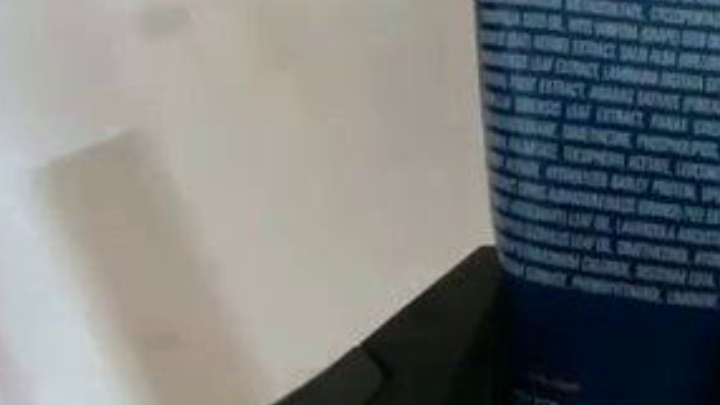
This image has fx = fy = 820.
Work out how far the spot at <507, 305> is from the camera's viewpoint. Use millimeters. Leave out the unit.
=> 87
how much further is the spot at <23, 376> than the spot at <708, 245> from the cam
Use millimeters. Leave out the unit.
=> 209
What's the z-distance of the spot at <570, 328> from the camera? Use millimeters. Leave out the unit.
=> 83
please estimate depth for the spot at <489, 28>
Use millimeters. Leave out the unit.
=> 78
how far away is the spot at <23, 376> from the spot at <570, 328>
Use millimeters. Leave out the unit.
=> 241
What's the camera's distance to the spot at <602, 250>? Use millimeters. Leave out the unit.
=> 80
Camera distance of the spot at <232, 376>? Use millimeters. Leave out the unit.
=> 264
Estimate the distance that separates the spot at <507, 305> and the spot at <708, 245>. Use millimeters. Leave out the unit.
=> 22
